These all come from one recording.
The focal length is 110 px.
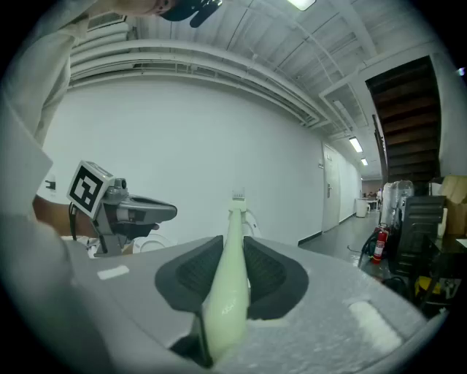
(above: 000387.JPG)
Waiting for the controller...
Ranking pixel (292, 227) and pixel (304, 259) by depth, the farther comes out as pixel (292, 227).
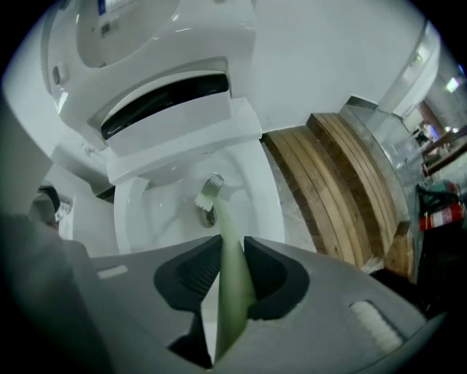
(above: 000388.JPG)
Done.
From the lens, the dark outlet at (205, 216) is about 42.0 centimetres away.
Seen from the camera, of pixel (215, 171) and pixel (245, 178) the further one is pixel (215, 171).
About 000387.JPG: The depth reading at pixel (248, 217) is 111.4 centimetres.
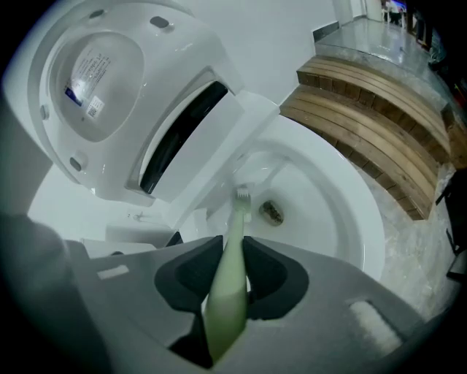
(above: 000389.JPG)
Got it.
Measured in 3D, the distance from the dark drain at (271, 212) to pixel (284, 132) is 30.1 centimetres.
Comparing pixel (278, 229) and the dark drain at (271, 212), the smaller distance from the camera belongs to pixel (278, 229).
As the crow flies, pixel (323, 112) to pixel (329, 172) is 54.1 centimetres.
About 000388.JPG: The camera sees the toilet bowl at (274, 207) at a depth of 18.4 centimetres.
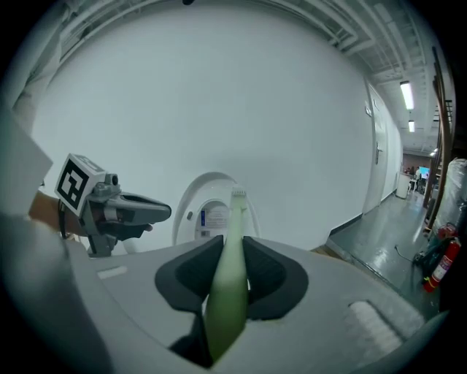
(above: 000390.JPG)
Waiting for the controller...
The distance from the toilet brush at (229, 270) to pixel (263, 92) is 74.1 centimetres.
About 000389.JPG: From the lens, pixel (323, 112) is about 41.3 centimetres away.
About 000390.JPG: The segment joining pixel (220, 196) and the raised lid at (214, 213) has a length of 9.2 centimetres.
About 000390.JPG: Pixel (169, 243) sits 58.8 centimetres from the camera.
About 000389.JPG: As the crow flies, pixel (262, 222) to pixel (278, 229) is 6.4 centimetres.
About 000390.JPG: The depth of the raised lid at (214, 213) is 50.9 centimetres.
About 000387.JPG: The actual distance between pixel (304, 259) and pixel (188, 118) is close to 134.4 centimetres.
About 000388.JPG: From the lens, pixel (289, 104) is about 47.6 centimetres away.
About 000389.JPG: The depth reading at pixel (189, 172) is 22.7 centimetres.
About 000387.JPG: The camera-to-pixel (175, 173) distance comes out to 97.3 centimetres.
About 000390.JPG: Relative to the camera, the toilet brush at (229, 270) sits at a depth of 8.8 centimetres.
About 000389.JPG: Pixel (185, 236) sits 26.4 centimetres from the camera.
